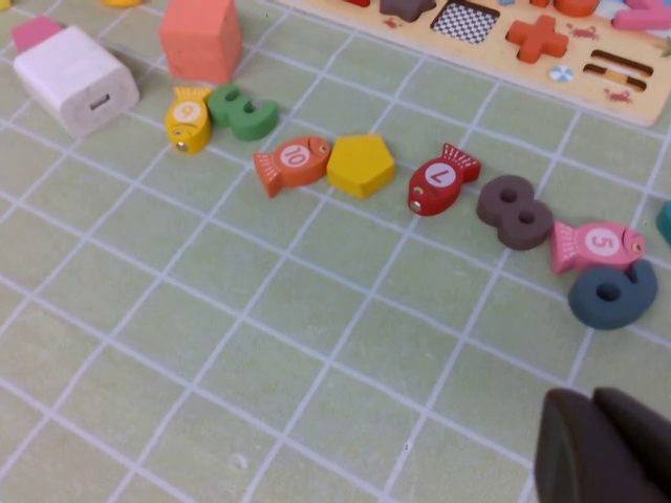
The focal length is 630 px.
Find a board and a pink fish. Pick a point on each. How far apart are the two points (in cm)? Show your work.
Board: pixel (611, 72), depth ≈ 37.3 cm
Pink fish: pixel (604, 243), depth ≈ 30.2 cm
Offset across the image ≈ 10.7 cm
Depth offset = 37.3 − 30.2 = 7.1 cm
Distance = √(offset across the image² + depth offset²) = √(10.7² + 7.1²) = 12.8 cm
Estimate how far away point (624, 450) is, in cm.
9.0
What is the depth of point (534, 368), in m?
0.283
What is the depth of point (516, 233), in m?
0.307
